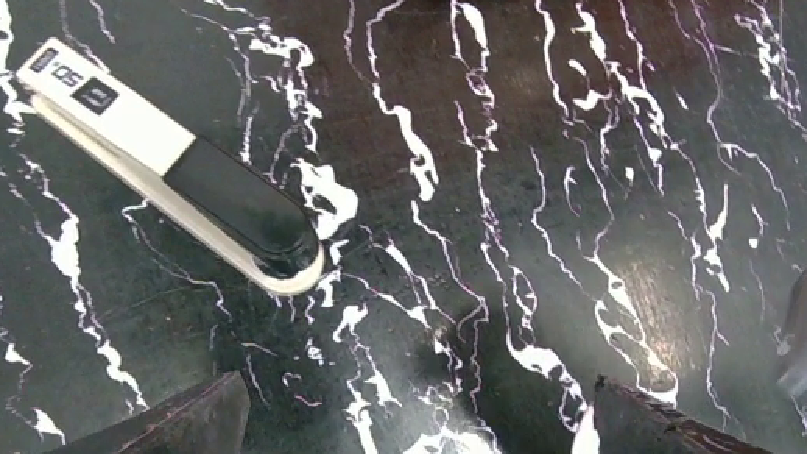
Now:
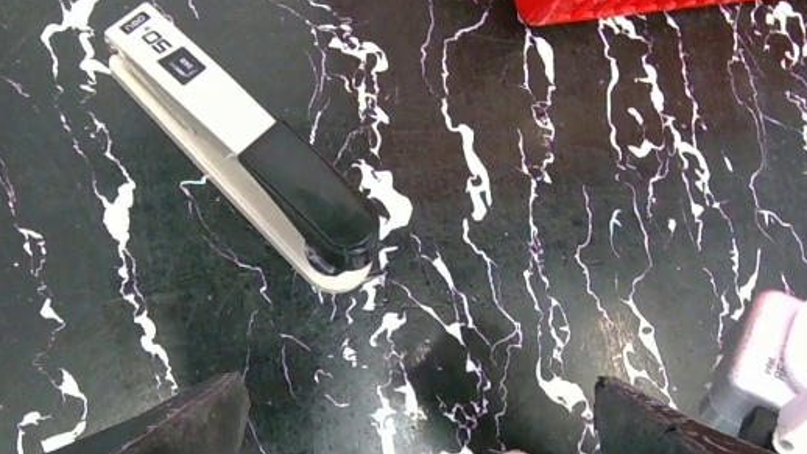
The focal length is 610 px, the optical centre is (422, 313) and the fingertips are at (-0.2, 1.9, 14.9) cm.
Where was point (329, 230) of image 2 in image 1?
[261, 237]
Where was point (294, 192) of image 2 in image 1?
[222, 205]
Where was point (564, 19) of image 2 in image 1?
out of view
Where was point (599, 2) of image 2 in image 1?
out of view
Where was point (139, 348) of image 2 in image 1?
[107, 378]
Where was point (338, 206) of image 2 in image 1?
[267, 213]
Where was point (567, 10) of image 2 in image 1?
out of view
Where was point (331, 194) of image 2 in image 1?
[258, 201]
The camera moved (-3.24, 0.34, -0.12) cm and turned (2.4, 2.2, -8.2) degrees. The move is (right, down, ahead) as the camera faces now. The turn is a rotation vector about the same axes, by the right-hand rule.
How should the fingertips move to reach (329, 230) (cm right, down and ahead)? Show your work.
Same point in image 1: (261, 237)
Lens distortion: small
With the camera's turn undone = (261, 237) rotated by (-2.4, -2.2, 8.2) degrees = (247, 238)
Parallax in x = 247 - 329 = -82 px
Pixels from centre = 247 - 422 = -175 px
Depth = (focal length · move right - pixels from centre · move ahead) / parallax = (610 · (-3.24) - (-175) · (-0.12)) / (-82) = (-1976.4 - 21) / (-82) = -1997.4 / (-82) = 24.4 cm
Right of the camera = (x - centre x) · depth / focal length = (329 - 422) · 24.4 / 610 = -3.7 cm
Down from the camera = (y - centre y) · depth / focal length = (230 - 313) · 24.4 / 610 = -3.3 cm
From the fingertips = (right, down, depth) - fingertips = (-3.7, -3.3, 24.4) - (-0.2, 1.9, 14.9) = (-3.5, -5.2, 9.5) cm
Would closing now pinch that exact spot? no
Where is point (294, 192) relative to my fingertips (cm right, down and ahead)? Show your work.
Same point in image 1: (222, 205)
Lens distortion: small
With the camera's turn undone = (222, 205) rotated by (-2.4, -2.2, 8.2) degrees = (213, 201)
Parallax in x = 213 - 294 = -81 px
Pixels from centre = 213 - 422 = -209 px
Depth = (focal length · move right - pixels from centre · move ahead) / parallax = (610 · (-3.24) - (-209) · (-0.12)) / (-81) = (-1976.4 - 25.08) / (-81) = -2001.48 / (-81) = 24.7 cm
Right of the camera = (x - centre x) · depth / focal length = (294 - 422) · 24.7 / 610 = -5.2 cm
Down from the camera = (y - centre y) · depth / focal length = (192 - 313) · 24.7 / 610 = -4.9 cm
From the fingertips = (right, down, depth) - fingertips = (-5.2, -4.9, 24.7) - (-0.2, 1.9, 14.9) = (-5.0, -6.8, 9.8) cm
Would closing now pinch that exact spot? no
